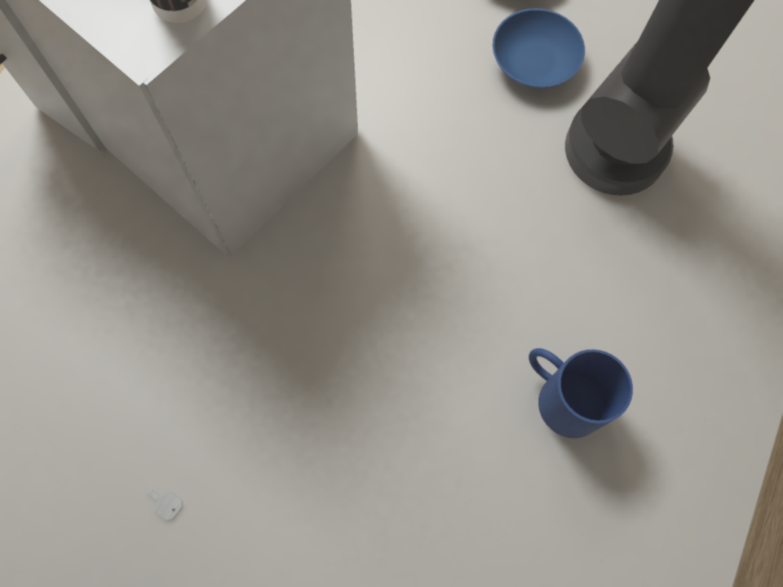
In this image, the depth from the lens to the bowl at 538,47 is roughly 1.100 metres.
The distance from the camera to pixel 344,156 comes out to 1.045 metres.
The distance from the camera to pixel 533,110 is 1.072 metres.
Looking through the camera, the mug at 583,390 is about 0.941 metres away.
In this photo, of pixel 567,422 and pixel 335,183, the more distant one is pixel 335,183.
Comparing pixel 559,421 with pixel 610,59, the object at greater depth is pixel 610,59.
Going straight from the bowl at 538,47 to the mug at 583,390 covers 0.496 metres.
